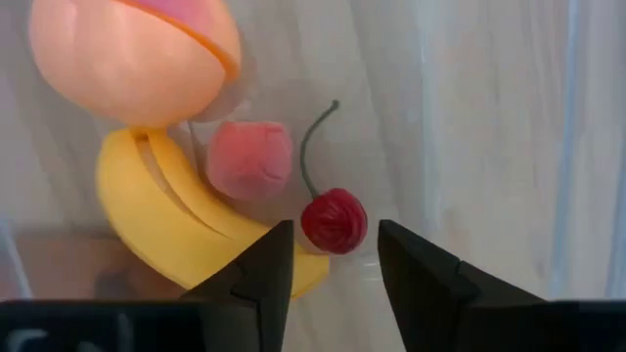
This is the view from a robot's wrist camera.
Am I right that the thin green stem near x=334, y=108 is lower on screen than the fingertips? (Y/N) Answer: N
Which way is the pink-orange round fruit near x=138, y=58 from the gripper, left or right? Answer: Left
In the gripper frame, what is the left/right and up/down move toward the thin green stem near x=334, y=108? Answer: 0.001 m to the left, 0.037 m up
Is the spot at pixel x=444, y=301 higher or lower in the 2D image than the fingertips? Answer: Lower
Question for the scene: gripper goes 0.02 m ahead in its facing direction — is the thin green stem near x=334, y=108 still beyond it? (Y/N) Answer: Y
